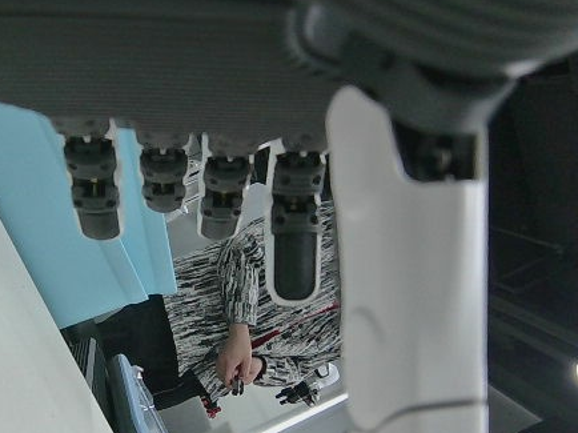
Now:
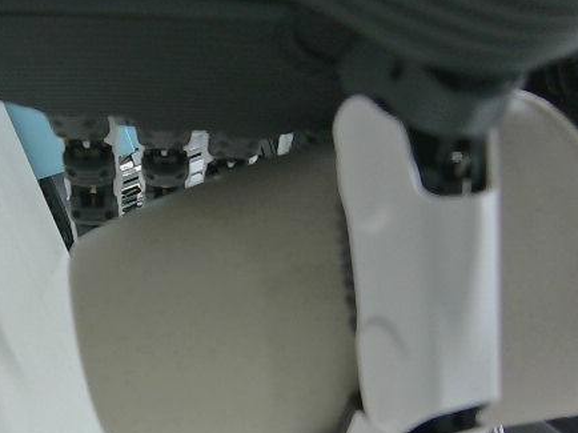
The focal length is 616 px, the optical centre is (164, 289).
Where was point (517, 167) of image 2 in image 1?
out of view
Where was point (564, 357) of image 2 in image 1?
out of view
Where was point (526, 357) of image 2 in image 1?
out of view
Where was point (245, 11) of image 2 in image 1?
on the gripper
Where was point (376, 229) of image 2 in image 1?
moved
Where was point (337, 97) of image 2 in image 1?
on the gripper
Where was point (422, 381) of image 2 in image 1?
moved
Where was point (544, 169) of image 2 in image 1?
out of view
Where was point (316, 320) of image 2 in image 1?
out of view
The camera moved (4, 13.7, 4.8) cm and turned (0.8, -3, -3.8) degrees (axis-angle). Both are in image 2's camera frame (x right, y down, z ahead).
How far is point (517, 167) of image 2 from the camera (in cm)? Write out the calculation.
Same point in image 1: out of view, so can't triangulate
Estimated depth ≈ 9.1 cm
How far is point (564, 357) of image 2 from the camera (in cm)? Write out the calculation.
Same point in image 1: out of view, so can't triangulate
Estimated depth ≈ 9.3 cm
